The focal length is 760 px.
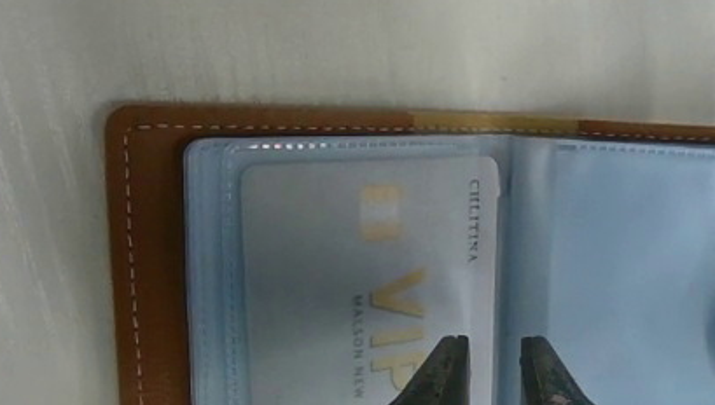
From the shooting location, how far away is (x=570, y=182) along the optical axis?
16.1 cm

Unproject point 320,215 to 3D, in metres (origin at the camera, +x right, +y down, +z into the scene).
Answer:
(-0.006, 0.003, 0.149)

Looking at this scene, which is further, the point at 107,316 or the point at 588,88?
the point at 588,88

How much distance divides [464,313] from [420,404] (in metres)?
0.062

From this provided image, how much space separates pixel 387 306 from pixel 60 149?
65 millimetres

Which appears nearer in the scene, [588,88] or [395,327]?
[395,327]

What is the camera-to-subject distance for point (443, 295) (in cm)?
16.0

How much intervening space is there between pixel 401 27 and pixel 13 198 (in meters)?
0.078

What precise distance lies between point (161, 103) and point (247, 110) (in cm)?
1.5

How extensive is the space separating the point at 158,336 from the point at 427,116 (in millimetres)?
69

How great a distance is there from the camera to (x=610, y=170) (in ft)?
0.518

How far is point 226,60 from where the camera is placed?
0.148 metres

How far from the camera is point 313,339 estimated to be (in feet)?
0.496

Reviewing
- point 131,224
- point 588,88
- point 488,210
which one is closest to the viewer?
point 131,224

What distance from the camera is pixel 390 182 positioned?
0.153 m

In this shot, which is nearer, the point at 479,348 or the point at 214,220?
the point at 214,220

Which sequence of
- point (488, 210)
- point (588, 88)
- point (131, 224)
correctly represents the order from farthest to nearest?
point (588, 88) → point (488, 210) → point (131, 224)

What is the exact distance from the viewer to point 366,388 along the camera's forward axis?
6.18 inches

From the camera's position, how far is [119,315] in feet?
0.476

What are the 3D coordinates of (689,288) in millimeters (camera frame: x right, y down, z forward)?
(72, 19, 154)

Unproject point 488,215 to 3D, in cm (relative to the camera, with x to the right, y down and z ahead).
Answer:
(2.9, 0.3, 16.2)

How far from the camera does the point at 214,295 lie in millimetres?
143

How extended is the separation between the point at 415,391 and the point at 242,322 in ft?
0.154
